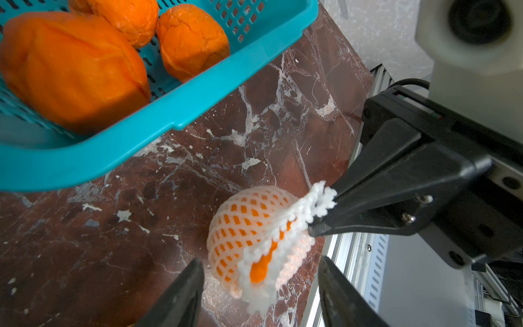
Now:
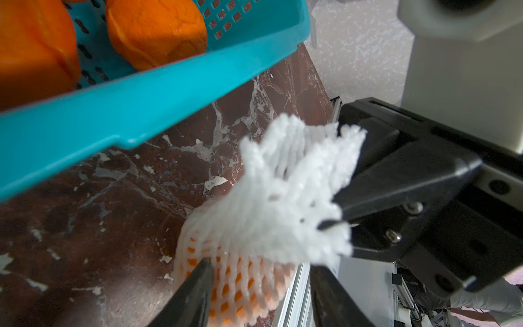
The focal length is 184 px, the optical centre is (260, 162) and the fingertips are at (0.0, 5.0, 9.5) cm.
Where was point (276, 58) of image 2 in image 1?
[280, 49]
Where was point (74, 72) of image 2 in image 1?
[147, 94]
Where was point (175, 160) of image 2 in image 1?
[217, 147]
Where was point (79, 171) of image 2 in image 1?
[157, 160]
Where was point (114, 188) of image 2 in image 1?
[179, 170]
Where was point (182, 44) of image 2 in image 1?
[210, 56]
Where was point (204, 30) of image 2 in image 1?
[226, 40]
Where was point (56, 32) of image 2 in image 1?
[136, 71]
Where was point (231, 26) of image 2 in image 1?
[250, 28]
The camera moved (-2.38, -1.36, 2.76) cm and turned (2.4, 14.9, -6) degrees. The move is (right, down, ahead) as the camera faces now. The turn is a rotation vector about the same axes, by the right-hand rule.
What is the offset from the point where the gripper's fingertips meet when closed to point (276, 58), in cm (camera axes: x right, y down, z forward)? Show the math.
In image 1: (280, 49)
Lens distortion: small
Corrected for the turn = (280, 49) rotated by (-2.4, -14.9, 6) degrees = (243, 60)
Shift in x = 243 - 276 = -33 px
Pixels from centre = 243 - 260 = -17 px
Depth = (focal length * move right - pixels from centre * move ahead) / shift = (184 * (-2.38) - (-17) * 2.76) / (-33) = (-437.92 - (-46.92)) / (-33) = -391 / (-33) = 11.8 cm
Right of the camera ~ 1.0 cm
Down from the camera ~ -6.3 cm
From the fingertips = (right, down, depth) - fingertips = (1.0, -6.3, 11.8) - (0.0, 5.0, 9.5) = (1.0, -11.3, 2.3) cm
Between the fingers? no
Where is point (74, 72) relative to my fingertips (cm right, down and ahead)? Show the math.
In image 1: (147, 94)
Lens distortion: small
Corrected for the turn = (147, 94) rotated by (-2.4, -14.9, 6) degrees = (80, 72)
Shift in x = 80 - 74 = 6 px, too small to triangulate
Depth ~ 9.0 cm
Right of the camera ~ -9.1 cm
Down from the camera ~ -4.1 cm
From the fingertips = (right, down, depth) - fingertips = (-9.1, -4.1, 9.0) - (0.0, 5.0, 9.5) = (-9.1, -9.1, -0.5) cm
Between the fingers? no
